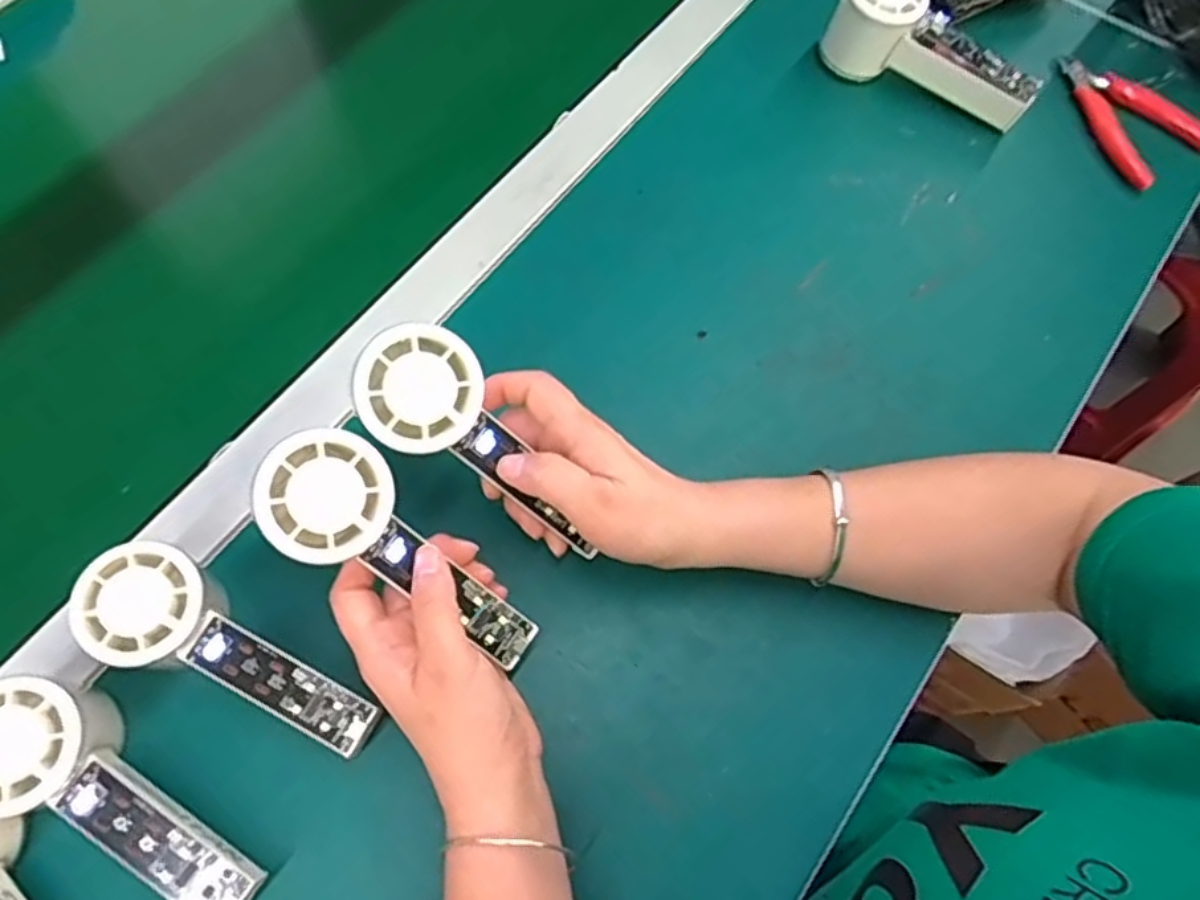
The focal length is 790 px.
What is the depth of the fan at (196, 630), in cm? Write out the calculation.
Edge pixels: (69, 593), (381, 714)
Real size ≈ 16.8 cm
Size in the image = √((381 - 69)² + (714 - 593)²) = 335 px
Distance = focal length · real size / size in the image = 790 · 16.8 / 335 = 39.6 cm
